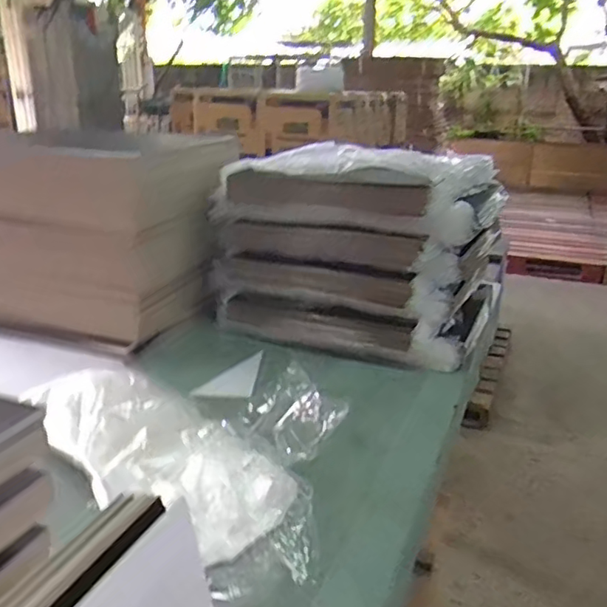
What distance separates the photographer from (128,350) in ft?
3.51

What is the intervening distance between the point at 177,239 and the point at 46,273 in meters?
0.31

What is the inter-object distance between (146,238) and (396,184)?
1.840 feet

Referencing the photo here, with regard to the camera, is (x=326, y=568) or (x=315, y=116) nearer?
(x=326, y=568)

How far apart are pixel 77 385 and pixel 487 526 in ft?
5.17

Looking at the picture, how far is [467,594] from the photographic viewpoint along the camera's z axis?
169.0 cm

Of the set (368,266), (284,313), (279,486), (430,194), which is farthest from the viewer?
(284,313)

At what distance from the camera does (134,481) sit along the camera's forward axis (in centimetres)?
69.3

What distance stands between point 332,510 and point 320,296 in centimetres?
49.3

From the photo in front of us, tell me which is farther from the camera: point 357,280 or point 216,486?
point 357,280

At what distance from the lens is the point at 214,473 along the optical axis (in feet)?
2.20

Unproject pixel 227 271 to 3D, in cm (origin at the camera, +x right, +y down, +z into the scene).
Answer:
(-15.7, -6.7, 121.3)

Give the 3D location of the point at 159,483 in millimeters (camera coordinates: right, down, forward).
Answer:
(-171, 213, 692)

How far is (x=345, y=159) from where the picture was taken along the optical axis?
1.03 m

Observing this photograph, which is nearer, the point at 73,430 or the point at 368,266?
the point at 73,430

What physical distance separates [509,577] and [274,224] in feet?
4.55

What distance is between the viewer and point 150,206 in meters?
1.28

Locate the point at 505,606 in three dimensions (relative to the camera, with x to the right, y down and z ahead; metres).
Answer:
(0.587, 0.881, 1.701)

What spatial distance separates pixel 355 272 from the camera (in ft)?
3.44

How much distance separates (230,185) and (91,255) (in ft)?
1.21

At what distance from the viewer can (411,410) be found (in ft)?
3.20

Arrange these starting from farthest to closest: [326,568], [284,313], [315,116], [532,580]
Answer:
[315,116]
[532,580]
[284,313]
[326,568]

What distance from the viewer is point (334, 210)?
102.1 cm
